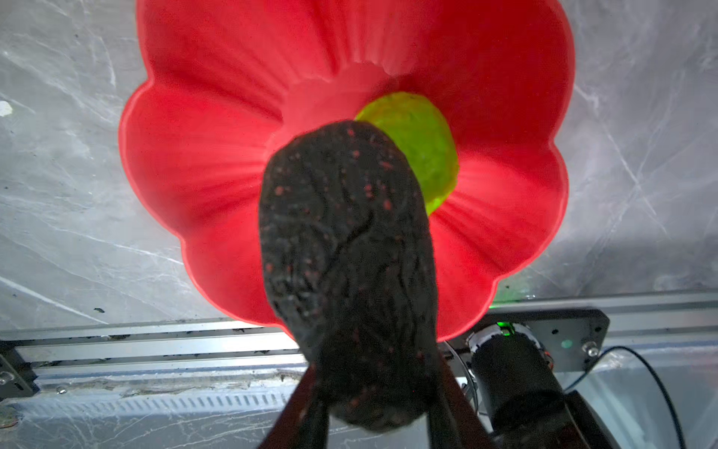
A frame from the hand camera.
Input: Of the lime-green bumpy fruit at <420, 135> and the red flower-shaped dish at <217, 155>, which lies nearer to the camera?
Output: the lime-green bumpy fruit
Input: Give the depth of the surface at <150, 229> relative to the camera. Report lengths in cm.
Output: approx. 21.5 cm
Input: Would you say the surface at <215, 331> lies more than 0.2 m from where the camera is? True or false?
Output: true
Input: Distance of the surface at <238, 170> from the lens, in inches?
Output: approx. 7.1 in
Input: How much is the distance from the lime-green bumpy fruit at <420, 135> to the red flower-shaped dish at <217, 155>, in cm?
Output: approx. 13.6 cm
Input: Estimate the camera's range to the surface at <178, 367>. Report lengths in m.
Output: approx. 0.280 m
